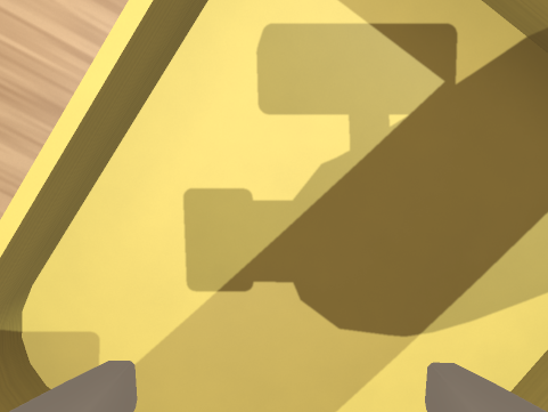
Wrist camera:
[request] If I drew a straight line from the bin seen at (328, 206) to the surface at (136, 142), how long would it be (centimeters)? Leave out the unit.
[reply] 10.3
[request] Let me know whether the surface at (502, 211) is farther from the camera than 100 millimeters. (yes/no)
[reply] Yes.
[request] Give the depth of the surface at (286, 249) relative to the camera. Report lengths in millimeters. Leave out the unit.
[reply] 230
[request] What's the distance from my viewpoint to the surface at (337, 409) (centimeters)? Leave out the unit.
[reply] 24.9
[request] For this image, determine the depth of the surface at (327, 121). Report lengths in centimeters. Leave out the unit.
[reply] 21.6
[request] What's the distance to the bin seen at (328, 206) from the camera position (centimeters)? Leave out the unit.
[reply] 22.5
